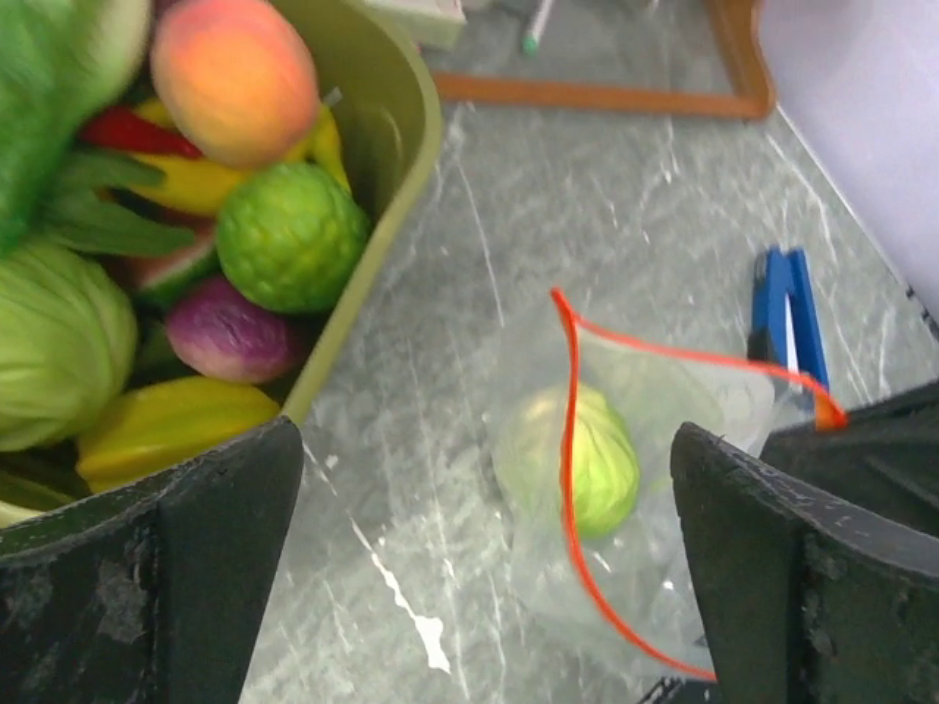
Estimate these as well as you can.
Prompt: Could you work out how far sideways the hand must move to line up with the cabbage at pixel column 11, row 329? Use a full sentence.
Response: With respect to the gripper tips, the lateral displacement of the cabbage at pixel column 11, row 329 is 20.1 cm left.

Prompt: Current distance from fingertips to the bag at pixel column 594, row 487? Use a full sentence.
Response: From the fingertips, the distance to the bag at pixel column 594, row 487 comes to 23.0 cm.

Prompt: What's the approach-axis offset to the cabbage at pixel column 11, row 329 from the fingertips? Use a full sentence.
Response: Ignoring sideways offset, the cabbage at pixel column 11, row 329 is ahead of the fingertips along the approach axis by 9.0 cm.

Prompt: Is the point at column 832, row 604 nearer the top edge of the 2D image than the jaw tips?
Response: No.

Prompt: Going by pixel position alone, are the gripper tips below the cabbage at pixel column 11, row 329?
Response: Yes.

